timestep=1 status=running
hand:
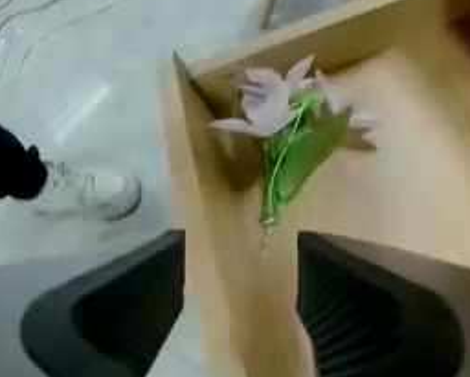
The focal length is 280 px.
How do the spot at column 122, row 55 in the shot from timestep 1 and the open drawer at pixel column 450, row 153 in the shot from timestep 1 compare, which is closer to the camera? open drawer at pixel column 450, row 153 in the shot from timestep 1
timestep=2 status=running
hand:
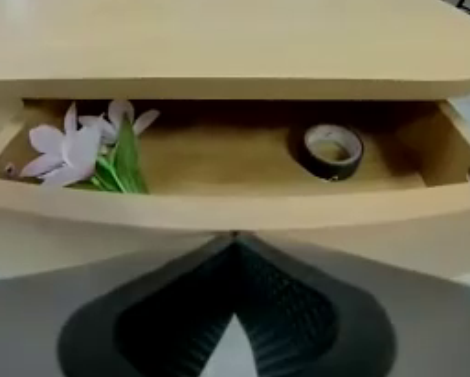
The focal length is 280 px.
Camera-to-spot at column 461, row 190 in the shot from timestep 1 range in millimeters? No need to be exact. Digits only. 184
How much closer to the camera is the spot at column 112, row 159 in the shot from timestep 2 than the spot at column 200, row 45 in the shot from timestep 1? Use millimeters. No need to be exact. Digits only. 464
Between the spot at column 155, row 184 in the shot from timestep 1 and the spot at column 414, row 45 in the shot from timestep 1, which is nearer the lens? spot at column 414, row 45 in the shot from timestep 1
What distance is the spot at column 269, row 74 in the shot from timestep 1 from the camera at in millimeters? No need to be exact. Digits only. 191
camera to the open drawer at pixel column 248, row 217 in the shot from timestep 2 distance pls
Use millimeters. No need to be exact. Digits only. 118
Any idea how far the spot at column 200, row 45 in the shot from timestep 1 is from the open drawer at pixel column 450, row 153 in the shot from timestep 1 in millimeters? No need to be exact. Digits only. 648
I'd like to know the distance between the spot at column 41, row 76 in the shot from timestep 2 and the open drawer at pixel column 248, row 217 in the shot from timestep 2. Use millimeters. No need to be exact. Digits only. 155
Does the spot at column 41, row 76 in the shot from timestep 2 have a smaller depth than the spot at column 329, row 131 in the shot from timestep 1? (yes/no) Yes.
